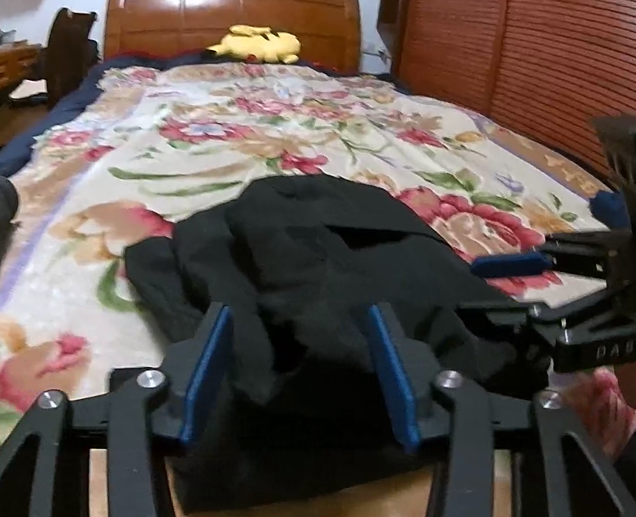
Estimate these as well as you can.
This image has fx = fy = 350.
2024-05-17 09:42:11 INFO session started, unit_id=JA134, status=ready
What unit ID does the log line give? The unit ID in the log line is JA134.
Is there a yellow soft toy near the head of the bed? Yes, there is.
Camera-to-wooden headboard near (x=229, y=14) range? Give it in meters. 1.475m.
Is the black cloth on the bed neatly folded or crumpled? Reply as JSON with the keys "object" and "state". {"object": "black cloth", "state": "crumpled"}
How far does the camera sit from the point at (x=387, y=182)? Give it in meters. 0.569m.
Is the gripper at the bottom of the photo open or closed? It is open.
